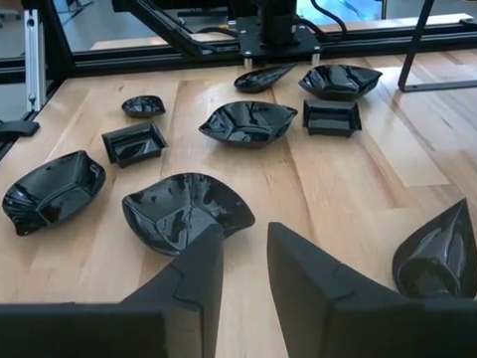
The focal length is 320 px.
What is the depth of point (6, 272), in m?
0.254
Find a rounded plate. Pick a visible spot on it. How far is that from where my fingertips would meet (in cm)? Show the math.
Where the fingertips would meet: pixel (247, 236), depth: about 10.9 cm
Rounded plate: pixel (184, 208), depth: about 26.9 cm
Forward = object depth - fingertip depth = 26.9 - 10.9 = 16.0 cm
Right of the fingertips: about -3.7 cm
Down from the fingertips: about 0.4 cm
Distance = sqrt(forward^2 + right^2 + down^2) = sqrt(16.0^2 + (-3.7)^2 + 0.4^2) = 16.4 cm
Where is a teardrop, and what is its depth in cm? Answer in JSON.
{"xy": [438, 253], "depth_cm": 22.7}
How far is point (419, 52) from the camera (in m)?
0.513
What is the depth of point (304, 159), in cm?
33.4
